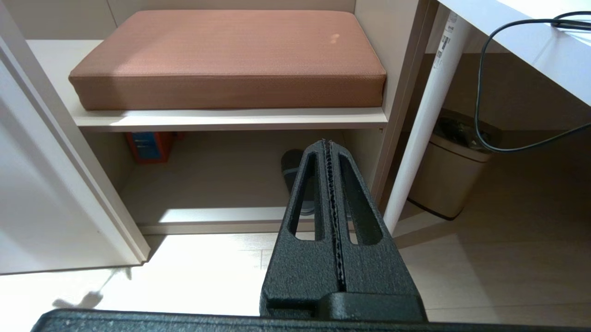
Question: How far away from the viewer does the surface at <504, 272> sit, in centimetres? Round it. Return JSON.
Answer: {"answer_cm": 86}

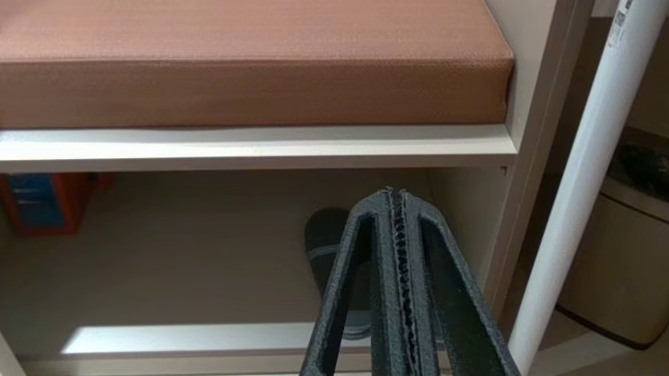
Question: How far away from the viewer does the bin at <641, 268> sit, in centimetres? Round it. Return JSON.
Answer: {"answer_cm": 88}

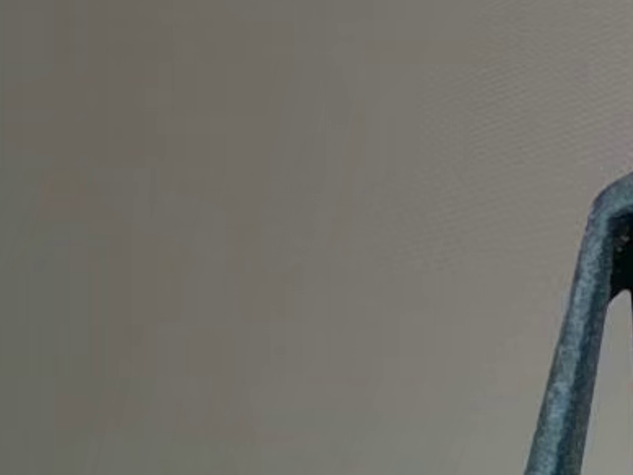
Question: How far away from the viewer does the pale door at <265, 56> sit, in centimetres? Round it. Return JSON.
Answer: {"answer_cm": 44}

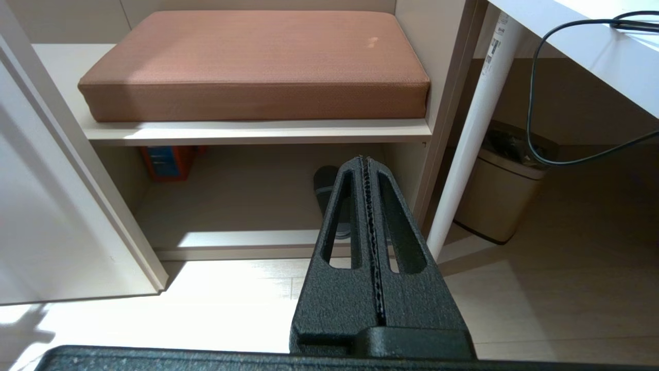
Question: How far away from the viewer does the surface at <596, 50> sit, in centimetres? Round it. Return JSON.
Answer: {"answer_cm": 27}

